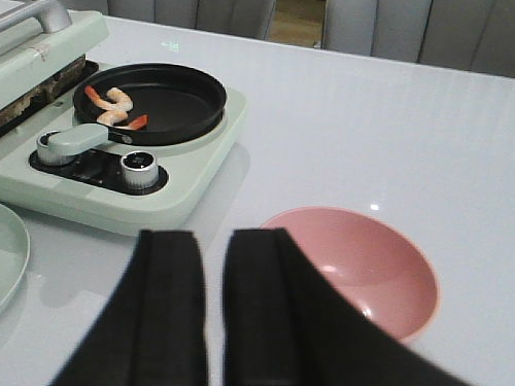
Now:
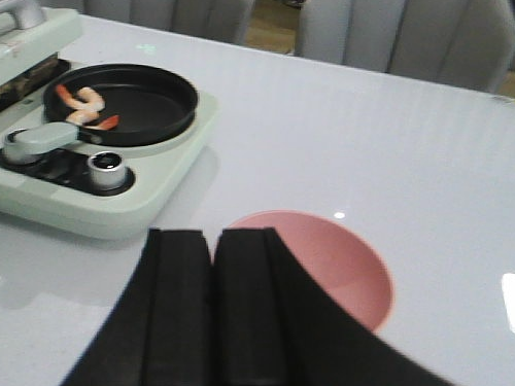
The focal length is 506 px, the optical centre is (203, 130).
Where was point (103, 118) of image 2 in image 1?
[132, 118]
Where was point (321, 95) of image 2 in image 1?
[350, 87]
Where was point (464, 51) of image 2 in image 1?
[496, 38]
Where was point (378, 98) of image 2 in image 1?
[409, 88]
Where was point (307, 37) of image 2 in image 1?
[333, 29]
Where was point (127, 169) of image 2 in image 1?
[159, 168]
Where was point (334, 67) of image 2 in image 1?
[362, 59]
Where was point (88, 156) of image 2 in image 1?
[120, 156]
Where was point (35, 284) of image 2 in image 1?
[73, 283]
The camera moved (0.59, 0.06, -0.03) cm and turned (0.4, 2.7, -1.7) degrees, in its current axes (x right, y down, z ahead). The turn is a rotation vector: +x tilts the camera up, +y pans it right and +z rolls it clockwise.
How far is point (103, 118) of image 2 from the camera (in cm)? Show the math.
In image 1: (132, 118)
Lens distortion: small
Without the rotation = (132, 118) rotated by (-0.4, -2.7, 1.7) degrees = (108, 119)
Disparity in x = 108 - 103 = 5 px, too small to triangulate
Depth by eye ≈ 54.2 cm
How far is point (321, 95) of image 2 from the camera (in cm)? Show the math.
In image 1: (350, 87)
Lens distortion: small
Without the rotation = (350, 87) rotated by (-0.4, -2.7, 1.7) degrees = (326, 95)
Disparity in x = 326 - 321 = 5 px, too small to triangulate
Depth by eye ≈ 77.3 cm
